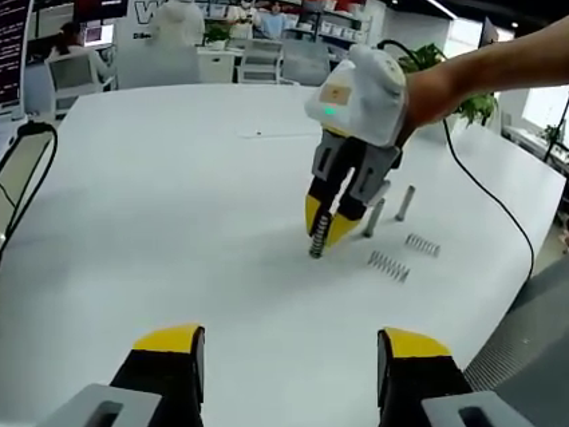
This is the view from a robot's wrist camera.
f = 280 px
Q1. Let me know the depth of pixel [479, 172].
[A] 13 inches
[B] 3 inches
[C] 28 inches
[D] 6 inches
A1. [C] 28 inches

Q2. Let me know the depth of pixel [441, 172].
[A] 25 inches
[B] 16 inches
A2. [A] 25 inches

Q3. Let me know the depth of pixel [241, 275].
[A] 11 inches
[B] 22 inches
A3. [A] 11 inches

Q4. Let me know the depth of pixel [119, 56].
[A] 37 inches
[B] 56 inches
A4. [A] 37 inches

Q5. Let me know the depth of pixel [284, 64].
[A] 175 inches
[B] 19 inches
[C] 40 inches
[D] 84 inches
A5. [D] 84 inches

